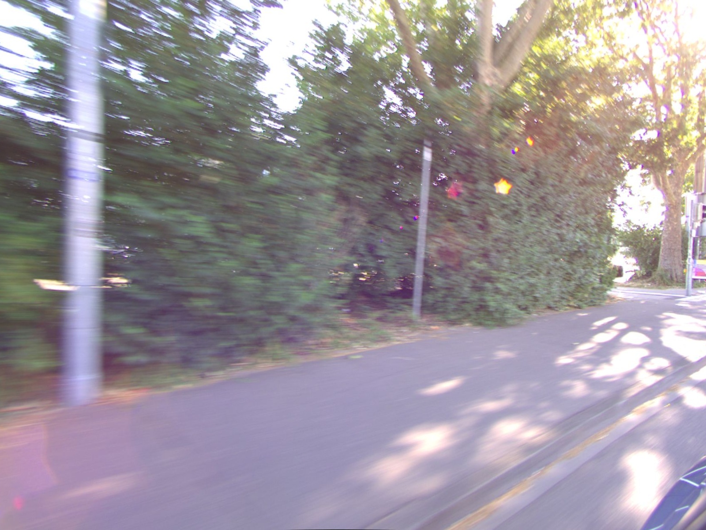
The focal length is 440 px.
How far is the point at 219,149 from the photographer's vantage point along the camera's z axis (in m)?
4.40

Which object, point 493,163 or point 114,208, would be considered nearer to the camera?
point 114,208

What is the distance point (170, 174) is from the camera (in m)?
4.58

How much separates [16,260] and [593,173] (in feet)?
40.6

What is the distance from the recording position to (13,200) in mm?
4178

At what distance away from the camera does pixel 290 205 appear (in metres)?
5.61

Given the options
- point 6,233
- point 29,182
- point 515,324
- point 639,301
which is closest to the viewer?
point 6,233

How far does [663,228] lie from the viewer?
74.6ft

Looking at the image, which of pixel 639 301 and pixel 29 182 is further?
pixel 639 301

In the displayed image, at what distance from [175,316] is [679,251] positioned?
22.5 metres

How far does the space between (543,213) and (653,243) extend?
16703 millimetres

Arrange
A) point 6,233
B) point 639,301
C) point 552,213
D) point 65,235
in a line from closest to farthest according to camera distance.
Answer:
point 6,233 → point 65,235 → point 552,213 → point 639,301

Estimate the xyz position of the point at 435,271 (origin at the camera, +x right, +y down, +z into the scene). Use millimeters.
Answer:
(1525, 118, 8153)

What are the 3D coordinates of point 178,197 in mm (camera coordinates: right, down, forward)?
(-1834, -686, 4542)

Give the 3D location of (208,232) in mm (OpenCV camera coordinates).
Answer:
(-1825, -393, 5477)

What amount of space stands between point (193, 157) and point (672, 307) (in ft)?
37.0

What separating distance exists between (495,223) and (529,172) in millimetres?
1230

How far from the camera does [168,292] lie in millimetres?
4622

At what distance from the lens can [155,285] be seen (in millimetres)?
4378

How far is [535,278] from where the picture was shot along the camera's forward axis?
29.2ft

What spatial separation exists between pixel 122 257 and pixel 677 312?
1112cm

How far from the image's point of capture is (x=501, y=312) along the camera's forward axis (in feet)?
25.6

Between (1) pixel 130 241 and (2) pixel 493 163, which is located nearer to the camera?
(1) pixel 130 241
